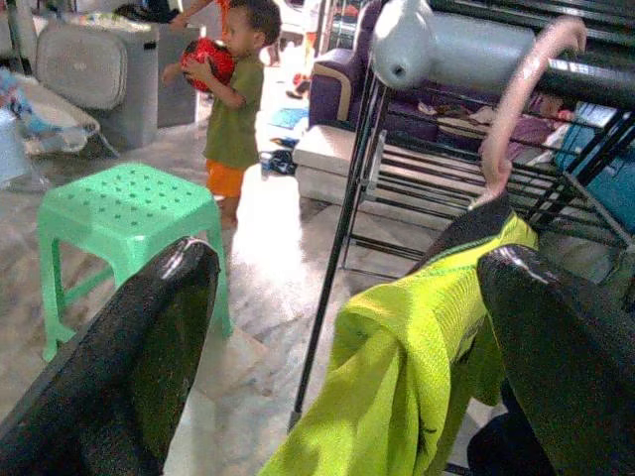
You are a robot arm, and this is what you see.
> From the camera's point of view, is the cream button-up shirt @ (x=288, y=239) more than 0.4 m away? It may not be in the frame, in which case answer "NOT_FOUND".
NOT_FOUND
> Point to a lime-green shirt. It may not be in the frame, in which case answer "NOT_FOUND".
(x=407, y=386)
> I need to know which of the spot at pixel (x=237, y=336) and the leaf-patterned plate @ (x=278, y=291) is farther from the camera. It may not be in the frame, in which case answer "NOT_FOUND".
NOT_FOUND
